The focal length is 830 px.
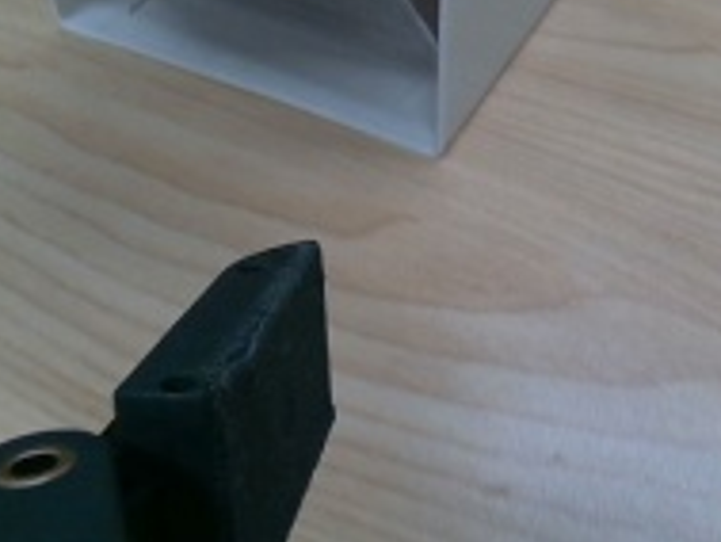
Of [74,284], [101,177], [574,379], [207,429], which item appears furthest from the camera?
[101,177]

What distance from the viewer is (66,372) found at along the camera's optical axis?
7.95 inches

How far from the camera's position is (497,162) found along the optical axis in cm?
22.0

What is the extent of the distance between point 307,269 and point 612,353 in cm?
10.7

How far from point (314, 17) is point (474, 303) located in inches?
4.61

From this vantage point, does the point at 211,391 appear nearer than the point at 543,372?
Yes

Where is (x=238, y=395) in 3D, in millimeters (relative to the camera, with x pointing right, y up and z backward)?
(-10, -11, -76)

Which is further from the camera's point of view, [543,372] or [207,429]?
[543,372]

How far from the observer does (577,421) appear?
173 millimetres

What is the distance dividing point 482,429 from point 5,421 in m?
0.10

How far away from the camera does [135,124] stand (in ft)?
0.81

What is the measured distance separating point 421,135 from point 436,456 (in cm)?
9.3

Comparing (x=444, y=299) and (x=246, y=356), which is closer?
(x=246, y=356)

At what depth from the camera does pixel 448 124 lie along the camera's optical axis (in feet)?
0.71

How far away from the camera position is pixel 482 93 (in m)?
0.23

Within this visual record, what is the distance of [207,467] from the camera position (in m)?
0.07

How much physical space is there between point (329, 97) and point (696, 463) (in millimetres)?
142

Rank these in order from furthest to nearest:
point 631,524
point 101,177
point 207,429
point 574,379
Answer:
point 101,177
point 574,379
point 631,524
point 207,429

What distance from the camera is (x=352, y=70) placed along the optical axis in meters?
0.25

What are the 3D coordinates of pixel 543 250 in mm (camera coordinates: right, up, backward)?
(45, 5, -201)

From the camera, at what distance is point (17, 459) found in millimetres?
73

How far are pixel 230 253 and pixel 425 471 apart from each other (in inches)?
3.03

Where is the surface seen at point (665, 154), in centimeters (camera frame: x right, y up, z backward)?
(8.2, 3.1, -21.3)
